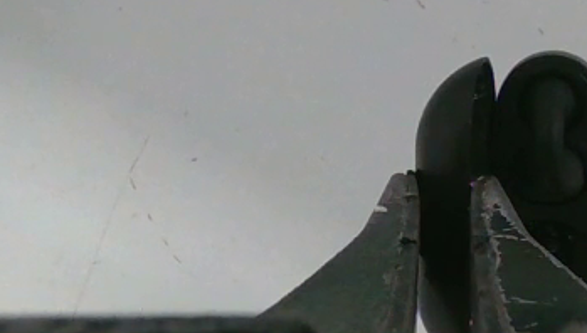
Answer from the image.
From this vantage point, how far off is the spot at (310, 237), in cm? 39.3 centimeters
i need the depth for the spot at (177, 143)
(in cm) 39.8 centimeters
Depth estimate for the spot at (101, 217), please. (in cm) 41.4 centimeters
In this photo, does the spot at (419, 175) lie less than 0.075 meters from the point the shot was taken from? No
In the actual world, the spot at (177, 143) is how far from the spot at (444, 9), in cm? 15.5 centimeters
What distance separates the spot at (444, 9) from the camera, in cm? 35.5 centimeters
